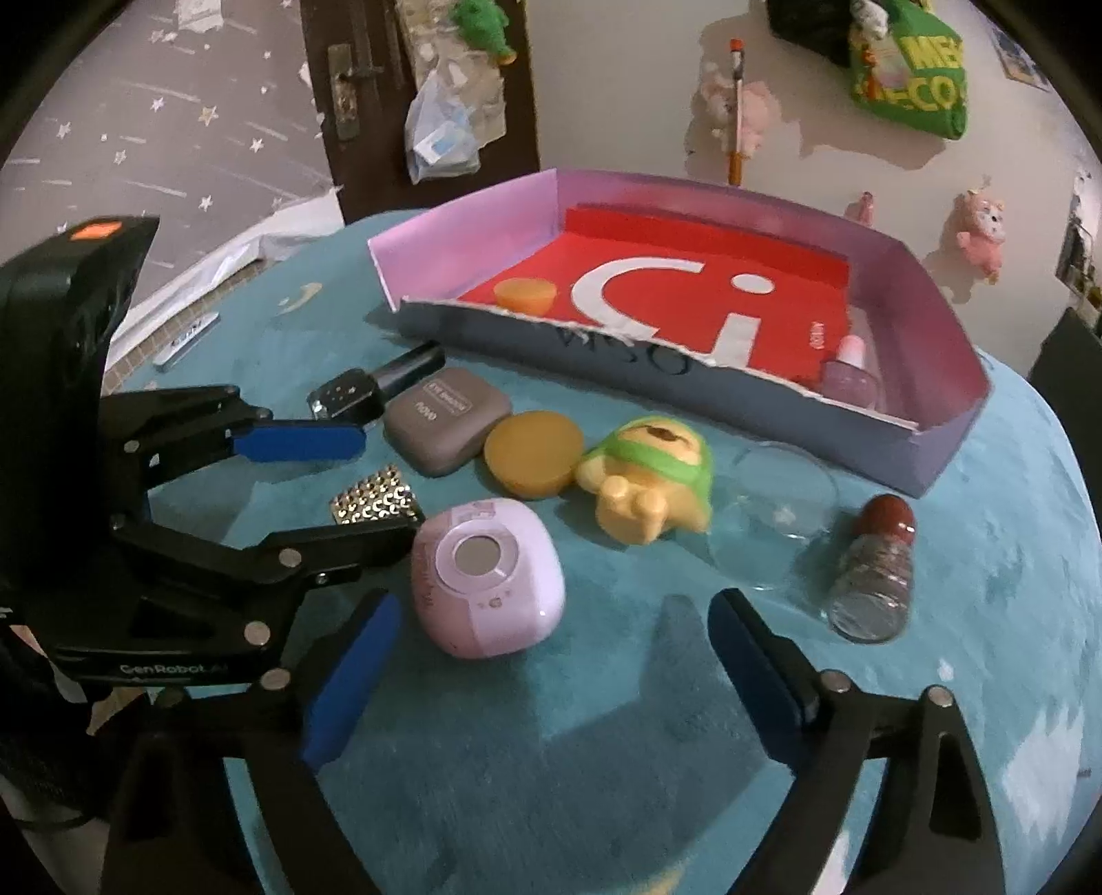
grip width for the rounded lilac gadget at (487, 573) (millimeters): 44
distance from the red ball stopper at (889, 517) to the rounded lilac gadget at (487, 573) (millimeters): 135
